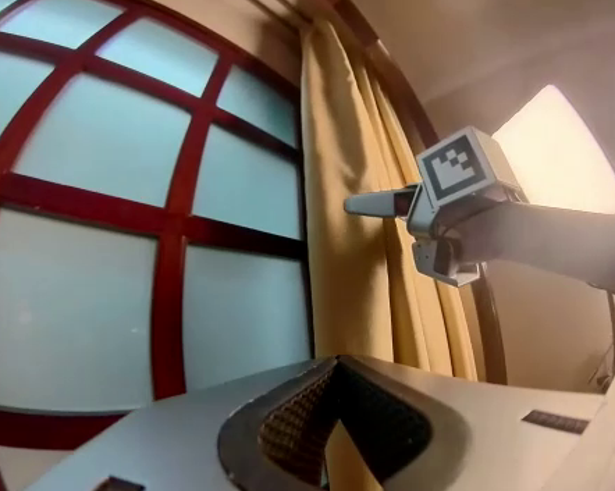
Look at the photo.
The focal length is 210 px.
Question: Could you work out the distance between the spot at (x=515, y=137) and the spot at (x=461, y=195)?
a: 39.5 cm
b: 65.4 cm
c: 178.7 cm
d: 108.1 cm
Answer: b

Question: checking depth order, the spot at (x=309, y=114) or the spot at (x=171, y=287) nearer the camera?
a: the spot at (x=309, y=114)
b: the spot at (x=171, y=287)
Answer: b

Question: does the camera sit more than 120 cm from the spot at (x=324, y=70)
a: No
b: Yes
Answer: a

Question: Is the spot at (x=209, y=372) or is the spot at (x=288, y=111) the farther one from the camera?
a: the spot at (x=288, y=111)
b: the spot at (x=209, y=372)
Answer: a

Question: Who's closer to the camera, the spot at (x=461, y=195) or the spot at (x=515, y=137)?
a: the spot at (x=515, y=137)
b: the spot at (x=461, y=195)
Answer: b

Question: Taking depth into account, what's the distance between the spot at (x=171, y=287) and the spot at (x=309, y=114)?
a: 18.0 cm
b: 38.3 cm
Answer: b

